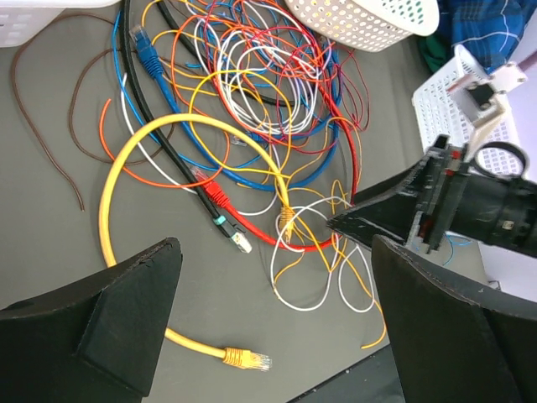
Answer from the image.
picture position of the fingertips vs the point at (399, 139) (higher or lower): lower
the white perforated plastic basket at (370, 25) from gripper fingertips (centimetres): 37
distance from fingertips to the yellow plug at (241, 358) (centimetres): 17
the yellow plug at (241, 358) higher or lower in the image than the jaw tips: lower
